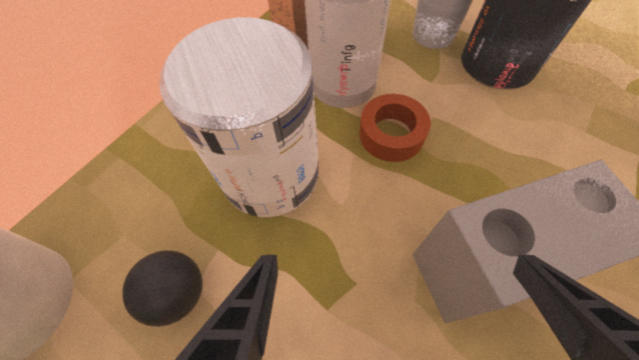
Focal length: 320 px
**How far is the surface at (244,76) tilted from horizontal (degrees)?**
0

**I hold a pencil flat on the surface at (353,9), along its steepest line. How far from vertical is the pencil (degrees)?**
0

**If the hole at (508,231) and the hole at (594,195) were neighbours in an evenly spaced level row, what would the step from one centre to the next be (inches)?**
1.9

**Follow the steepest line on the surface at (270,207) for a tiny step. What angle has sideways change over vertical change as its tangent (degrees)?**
0

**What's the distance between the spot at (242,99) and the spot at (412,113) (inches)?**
6.1

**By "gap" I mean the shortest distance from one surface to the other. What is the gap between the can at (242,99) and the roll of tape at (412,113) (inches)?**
1.6

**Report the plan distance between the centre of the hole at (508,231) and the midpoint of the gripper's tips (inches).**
2.5

